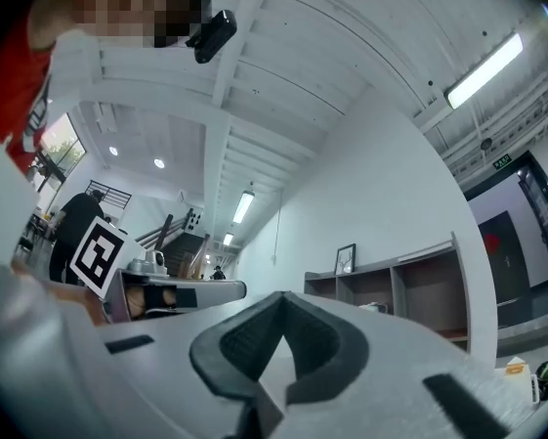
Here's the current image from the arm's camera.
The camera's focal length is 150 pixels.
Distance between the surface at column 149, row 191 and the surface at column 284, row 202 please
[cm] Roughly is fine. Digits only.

391

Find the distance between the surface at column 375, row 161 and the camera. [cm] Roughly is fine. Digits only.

83

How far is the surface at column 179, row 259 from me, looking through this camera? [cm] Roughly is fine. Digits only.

414

